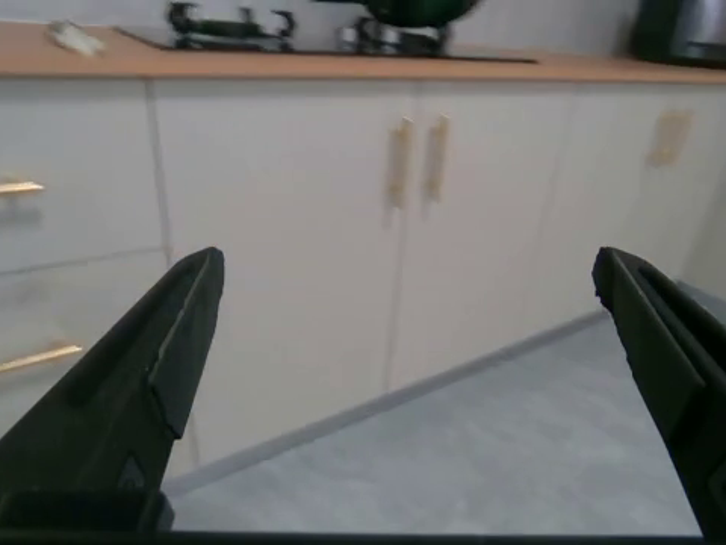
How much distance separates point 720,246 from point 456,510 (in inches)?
53.62

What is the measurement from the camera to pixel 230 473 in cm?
101.0

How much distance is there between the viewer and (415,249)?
1003 millimetres

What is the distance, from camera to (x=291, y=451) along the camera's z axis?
104.7 centimetres

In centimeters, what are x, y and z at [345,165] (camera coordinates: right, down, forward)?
(-2.9, -17.8, 82.6)

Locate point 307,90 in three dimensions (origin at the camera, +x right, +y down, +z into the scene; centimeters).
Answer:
(-8.1, -26.7, 72.3)

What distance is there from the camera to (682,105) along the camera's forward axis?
1.303 meters

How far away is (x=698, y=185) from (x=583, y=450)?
104.0 cm

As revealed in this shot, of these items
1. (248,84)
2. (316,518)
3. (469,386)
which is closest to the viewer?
(248,84)

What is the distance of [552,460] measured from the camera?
1081 mm

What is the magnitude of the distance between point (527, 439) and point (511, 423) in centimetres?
5.4

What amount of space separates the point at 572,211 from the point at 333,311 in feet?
2.310

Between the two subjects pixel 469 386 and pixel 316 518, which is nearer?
pixel 316 518

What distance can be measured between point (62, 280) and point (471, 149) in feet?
2.360

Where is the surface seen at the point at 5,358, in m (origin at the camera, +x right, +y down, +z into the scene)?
(-0.479, 0.114, 0.669)

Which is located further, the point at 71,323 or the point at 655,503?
the point at 655,503

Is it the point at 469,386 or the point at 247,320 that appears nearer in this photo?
the point at 247,320

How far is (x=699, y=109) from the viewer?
4.470 feet

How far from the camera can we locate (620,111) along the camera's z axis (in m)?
1.170

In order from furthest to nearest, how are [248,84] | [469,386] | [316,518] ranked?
[469,386], [316,518], [248,84]

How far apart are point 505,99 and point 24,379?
92.3 cm

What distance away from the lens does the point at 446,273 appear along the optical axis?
43.08 inches

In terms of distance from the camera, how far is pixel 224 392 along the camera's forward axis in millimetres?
916
